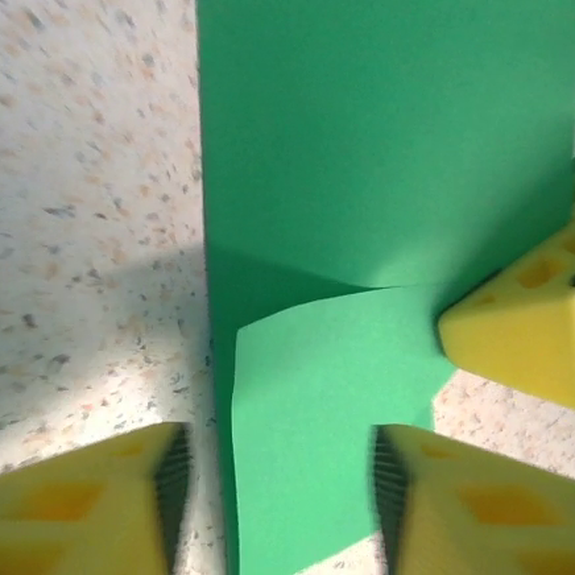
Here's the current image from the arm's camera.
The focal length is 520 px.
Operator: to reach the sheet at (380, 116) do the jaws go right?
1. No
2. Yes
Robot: 2.
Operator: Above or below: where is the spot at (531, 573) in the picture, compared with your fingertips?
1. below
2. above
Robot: 1.
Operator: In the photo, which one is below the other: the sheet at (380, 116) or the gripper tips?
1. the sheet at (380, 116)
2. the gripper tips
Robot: 2.
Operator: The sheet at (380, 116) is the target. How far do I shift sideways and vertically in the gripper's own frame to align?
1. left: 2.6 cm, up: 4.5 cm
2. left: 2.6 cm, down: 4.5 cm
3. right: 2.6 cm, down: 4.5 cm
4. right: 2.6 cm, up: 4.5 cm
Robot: 4.
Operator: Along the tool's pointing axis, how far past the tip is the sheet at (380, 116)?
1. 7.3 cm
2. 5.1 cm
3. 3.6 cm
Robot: 1.
